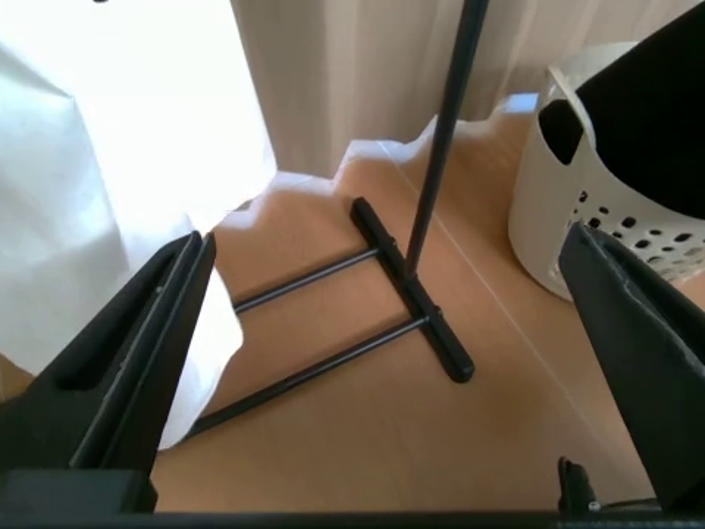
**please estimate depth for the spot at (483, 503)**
I'd say 71.3 centimetres.

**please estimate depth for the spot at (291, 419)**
I'd say 78.3 centimetres.

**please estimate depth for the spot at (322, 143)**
I'd say 93.9 centimetres.

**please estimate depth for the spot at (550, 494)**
I'd say 72.3 centimetres.

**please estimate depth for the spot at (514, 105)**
I'd say 115.6 centimetres.

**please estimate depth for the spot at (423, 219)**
I'd say 72.6 centimetres.

